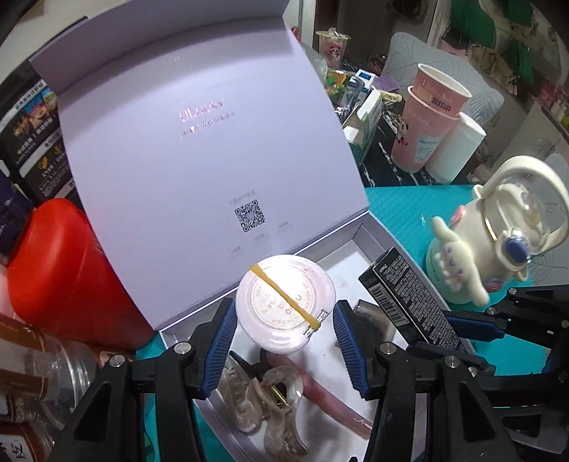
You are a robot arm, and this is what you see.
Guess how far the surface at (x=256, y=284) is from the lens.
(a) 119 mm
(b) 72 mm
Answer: a
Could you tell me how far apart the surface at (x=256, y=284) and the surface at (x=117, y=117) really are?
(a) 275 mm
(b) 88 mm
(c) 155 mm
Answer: c
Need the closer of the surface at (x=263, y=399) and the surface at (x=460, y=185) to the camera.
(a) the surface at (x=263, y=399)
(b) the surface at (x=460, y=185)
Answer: a
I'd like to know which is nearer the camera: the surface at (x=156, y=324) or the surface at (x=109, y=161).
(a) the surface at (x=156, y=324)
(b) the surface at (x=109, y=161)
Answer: b
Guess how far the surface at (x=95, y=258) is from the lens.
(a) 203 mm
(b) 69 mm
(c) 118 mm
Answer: c
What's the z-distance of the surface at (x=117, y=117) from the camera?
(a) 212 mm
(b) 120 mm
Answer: b
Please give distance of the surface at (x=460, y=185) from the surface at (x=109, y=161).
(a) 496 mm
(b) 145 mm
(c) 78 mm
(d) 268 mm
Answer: a
